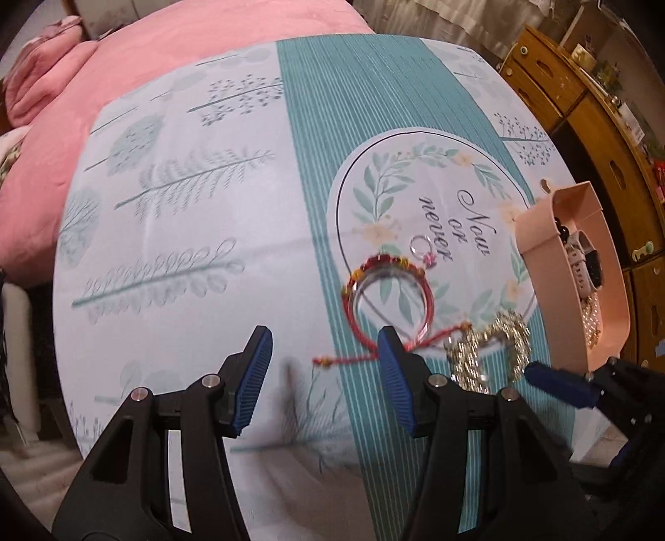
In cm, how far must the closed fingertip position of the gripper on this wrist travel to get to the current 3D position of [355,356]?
3.6

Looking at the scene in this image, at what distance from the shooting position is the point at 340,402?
14.3 centimetres

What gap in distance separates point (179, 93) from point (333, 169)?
0.751ft

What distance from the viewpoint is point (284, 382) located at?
0.146 m

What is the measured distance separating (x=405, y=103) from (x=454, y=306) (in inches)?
7.93

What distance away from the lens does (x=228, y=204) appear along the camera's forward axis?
0.178 meters

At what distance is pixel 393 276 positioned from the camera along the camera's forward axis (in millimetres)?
167

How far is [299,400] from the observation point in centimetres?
14.3

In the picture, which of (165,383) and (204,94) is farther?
(204,94)

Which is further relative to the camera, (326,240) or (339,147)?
(339,147)

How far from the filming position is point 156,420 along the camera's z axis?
0.198 ft

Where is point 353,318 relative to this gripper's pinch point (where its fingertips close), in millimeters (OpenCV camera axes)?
(17, 0, 26)

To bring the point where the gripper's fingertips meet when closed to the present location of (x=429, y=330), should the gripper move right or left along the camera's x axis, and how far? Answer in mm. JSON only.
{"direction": "right", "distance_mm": 69}

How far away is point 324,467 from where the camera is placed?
12.9 centimetres

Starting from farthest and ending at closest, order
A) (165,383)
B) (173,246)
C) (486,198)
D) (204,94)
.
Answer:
(204,94), (486,198), (173,246), (165,383)

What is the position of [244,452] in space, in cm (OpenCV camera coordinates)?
(-5.5, 12.6, 13.0)

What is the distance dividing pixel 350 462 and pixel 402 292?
0.399 feet

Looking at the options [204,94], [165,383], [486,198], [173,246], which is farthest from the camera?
[204,94]

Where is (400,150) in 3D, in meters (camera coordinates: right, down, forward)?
(0.063, -0.095, 0.197)

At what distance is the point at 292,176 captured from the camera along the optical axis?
186mm

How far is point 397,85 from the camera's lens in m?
0.226

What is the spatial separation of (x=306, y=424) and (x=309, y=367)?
39 mm

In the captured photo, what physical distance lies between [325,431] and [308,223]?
0.456 feet

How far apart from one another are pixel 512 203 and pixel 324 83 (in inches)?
8.81

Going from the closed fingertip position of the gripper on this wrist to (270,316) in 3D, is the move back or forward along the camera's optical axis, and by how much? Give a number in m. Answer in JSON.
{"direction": "forward", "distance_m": 0.026}

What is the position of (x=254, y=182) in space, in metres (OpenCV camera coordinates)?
(-0.054, -0.061, 0.184)
